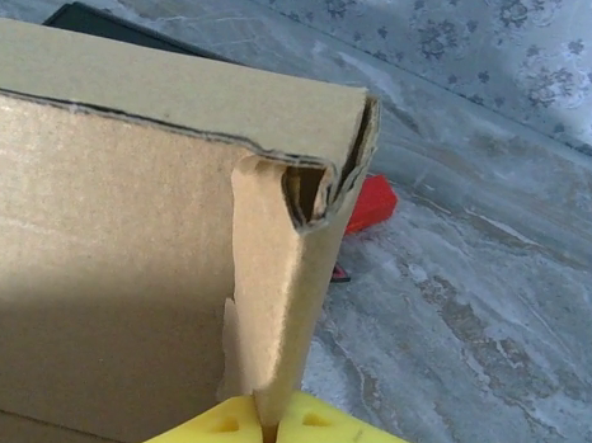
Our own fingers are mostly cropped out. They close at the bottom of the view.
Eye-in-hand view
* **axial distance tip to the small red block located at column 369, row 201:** 311 millimetres
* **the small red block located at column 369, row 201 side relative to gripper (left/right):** Right
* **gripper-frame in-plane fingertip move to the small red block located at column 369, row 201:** 88 millimetres right, then 75 millimetres down
